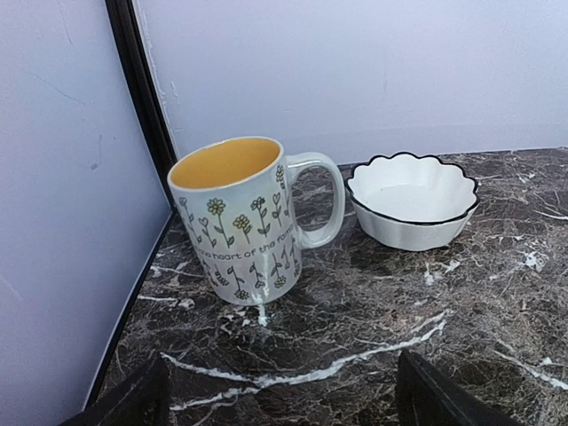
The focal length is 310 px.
[request] What's the mug's width? Use a full sentence.
[reply] The physical width of the mug comes out to 12.4cm.
[request] What distance separates the white bowl from the camera? Use a full sentence.
[reply] From the lens, the white bowl is about 31.5cm away.
[request] Estimate how far the mug at <232, 185> lies from the white bowl at <414, 203> in the physical scene. Use a full sentence.
[reply] Measured point to point, the white bowl at <414, 203> and the mug at <232, 185> are 22.4cm apart.
